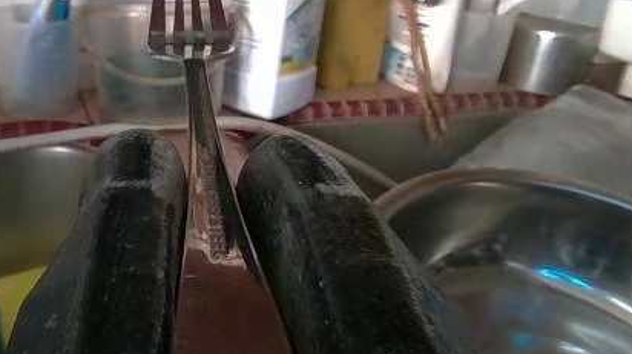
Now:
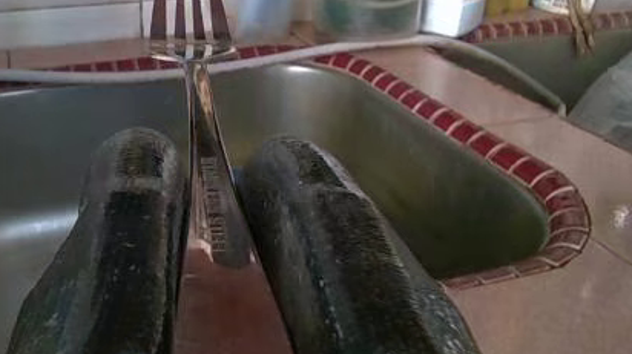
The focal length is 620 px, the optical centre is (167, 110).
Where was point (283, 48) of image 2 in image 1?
[58, 125]
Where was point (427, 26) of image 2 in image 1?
[241, 105]
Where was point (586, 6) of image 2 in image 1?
[438, 85]
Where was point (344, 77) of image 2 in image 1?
hidden
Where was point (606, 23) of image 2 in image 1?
[461, 105]
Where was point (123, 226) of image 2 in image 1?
on the gripper
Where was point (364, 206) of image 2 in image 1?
on the gripper
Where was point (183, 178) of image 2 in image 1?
on the gripper
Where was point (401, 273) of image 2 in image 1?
on the gripper
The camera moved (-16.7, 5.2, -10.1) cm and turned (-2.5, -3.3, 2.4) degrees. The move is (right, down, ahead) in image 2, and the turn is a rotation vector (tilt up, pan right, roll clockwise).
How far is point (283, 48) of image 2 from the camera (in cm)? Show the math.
In image 1: (58, 125)
Lens distortion: small
Without the rotation = (58, 125) rotated by (2.5, 3.3, -2.4) degrees = (95, 102)
Shift in x = 95 - 283 = -188 px
Pixels from centre = 95 - 167 = -72 px
Depth = (focal length * move right - pixels from centre * move ahead) / shift = (620 * (-16.7) - (-72) * (-10.1)) / (-188) = (-10354 - 727.2) / (-188) = -11081.2 / (-188) = 58.9 cm
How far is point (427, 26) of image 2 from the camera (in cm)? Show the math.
In image 1: (241, 105)
Lens distortion: small
Without the rotation = (241, 105) rotated by (2.5, 3.3, -2.4) degrees = (277, 74)
Shift in x = 277 - 427 = -150 px
Pixels from centre = 277 - 167 = 110 px
Depth = (focal length * move right - pixels from centre * move ahead) / shift = (620 * (-16.7) - 110 * (-10.1)) / (-150) = (-10354 - (-1111)) / (-150) = -9243 / (-150) = 61.6 cm
